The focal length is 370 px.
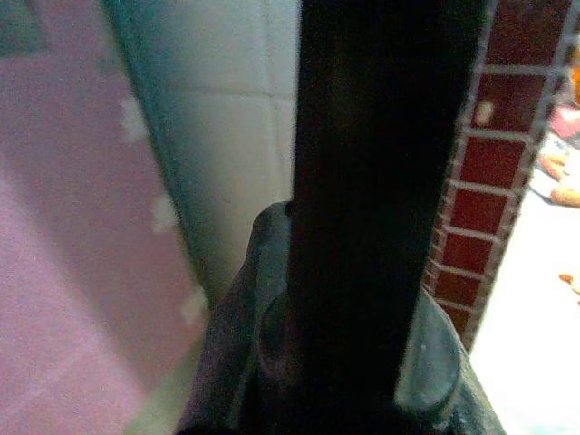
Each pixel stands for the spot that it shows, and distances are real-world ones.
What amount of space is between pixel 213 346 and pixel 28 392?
328mm

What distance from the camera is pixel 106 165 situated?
33.1cm

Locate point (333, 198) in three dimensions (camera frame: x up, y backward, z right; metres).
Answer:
(0.003, -0.055, 0.006)

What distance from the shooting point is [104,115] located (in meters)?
0.322

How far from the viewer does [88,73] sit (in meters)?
0.303

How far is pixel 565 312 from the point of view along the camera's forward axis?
91.9 cm

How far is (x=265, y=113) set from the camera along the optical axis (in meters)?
0.398

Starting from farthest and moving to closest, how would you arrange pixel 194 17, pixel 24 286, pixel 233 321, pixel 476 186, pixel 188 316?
pixel 188 316
pixel 194 17
pixel 476 186
pixel 24 286
pixel 233 321

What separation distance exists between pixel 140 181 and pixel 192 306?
0.186m

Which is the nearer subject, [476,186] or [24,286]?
[24,286]

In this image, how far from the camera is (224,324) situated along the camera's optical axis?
0.063 meters

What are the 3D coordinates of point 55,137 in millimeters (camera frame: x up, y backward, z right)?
(62, -286, -183)

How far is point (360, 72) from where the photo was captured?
5.0 centimetres

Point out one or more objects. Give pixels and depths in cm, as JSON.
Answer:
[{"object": "dark dustpan handle", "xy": [381, 180], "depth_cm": 5.4}]

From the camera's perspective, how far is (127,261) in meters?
0.367

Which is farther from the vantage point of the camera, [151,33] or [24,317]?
[151,33]

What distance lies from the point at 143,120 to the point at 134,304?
18.7 cm

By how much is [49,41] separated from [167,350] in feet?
1.100
